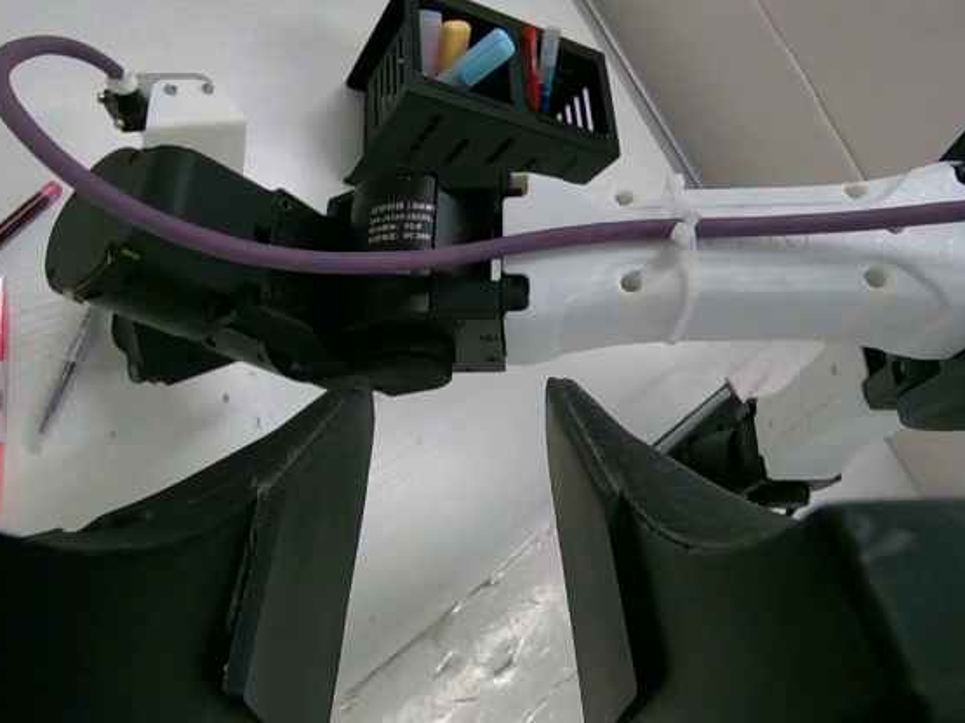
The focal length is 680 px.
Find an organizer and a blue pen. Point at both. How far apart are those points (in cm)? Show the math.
Organizer: pixel (432, 127), depth: about 50.2 cm
Blue pen: pixel (492, 49), depth: about 50.1 cm
Gap across the image: about 7.3 cm
Depth gap = 50.2 - 50.1 = 0.1 cm
Distance = sqrt(gap across the image^2 + depth gap^2) = sqrt(7.3^2 + 0.1^2) = 7.3 cm
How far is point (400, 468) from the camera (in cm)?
50.2
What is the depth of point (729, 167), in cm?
82.0
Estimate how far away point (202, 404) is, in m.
0.448
